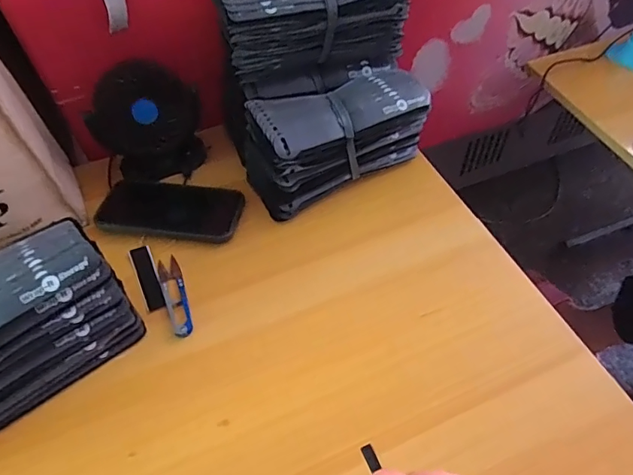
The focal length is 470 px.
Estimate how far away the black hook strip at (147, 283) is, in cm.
50.9
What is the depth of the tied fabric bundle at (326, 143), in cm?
56.0
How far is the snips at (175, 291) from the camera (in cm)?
49.0
